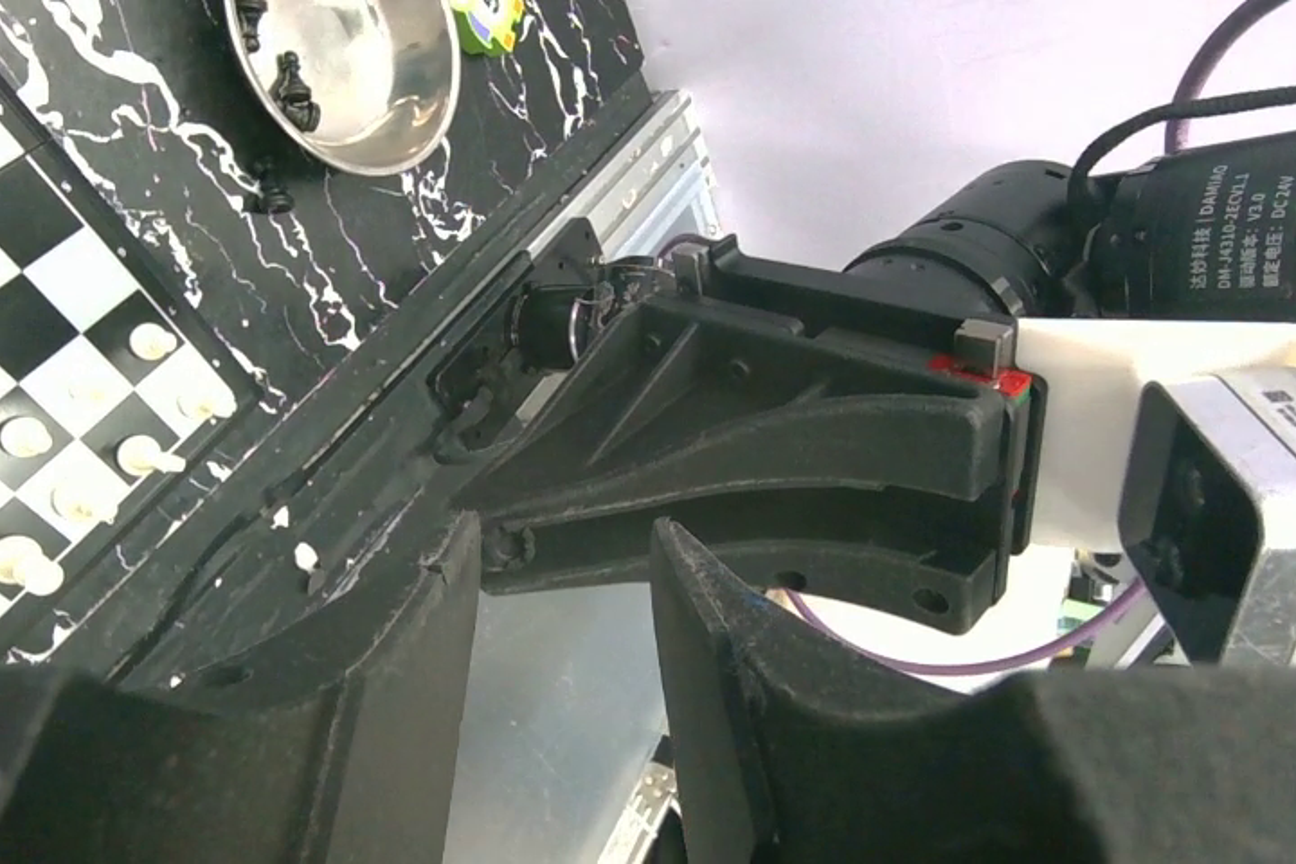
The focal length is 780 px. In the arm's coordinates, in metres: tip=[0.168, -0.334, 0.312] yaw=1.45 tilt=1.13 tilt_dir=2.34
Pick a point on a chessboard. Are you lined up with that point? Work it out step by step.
Chessboard: pixel (33, 382)
Spot straight below the gripper: (25, 441)
Offset right in the picture ≈ 0.005 m
Offset up in the picture ≈ 0.024 m
Picture right, in the arm's axes = (cos(yaw), sin(yaw)) = (cos(1.45), sin(1.45)) = (0.121, 0.993)
Picture up, in the arm's axes = (-sin(yaw), cos(yaw)) = (-0.993, 0.121)
Move = offset right × picture right + offset up × picture up = 0.005 × (0.121, 0.993) + 0.024 × (-0.993, 0.121) = (-0.023, 0.008) m
Goal = tip + move = (0.168, -0.334) + (-0.023, 0.008) = (0.145, -0.326) m
Length of the move = √((-0.023)² + 0.008²) = 0.024 m
Lined up (within 0.02 m)? 0.024 ≥ 0.02, so no
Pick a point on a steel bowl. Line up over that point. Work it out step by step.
Steel bowl: pixel (377, 45)
Spot straight below the gripper: (25, 441)
Offset right in the picture ≈ 0.187 m
Offset up in the picture ≈ 0.212 m
Picture right, in the arm's axes = (cos(yaw), sin(yaw)) = (cos(1.45), sin(1.45)) = (0.121, 0.993)
Picture up, in the arm's axes = (-sin(yaw), cos(yaw)) = (-0.993, 0.121)
Move = offset right × picture right + offset up × picture up = 0.187 × (0.121, 0.993) + 0.212 × (-0.993, 0.121) = (-0.188, 0.211) m
Goal = tip + move = (0.168, -0.334) + (-0.188, 0.211) = (-0.020, -0.123) m
Length of the move = √((-0.188)² + 0.211²) = 0.283 m
Lined up to begin with (within 0.02 m)? 0.283 ≥ 0.02, so no
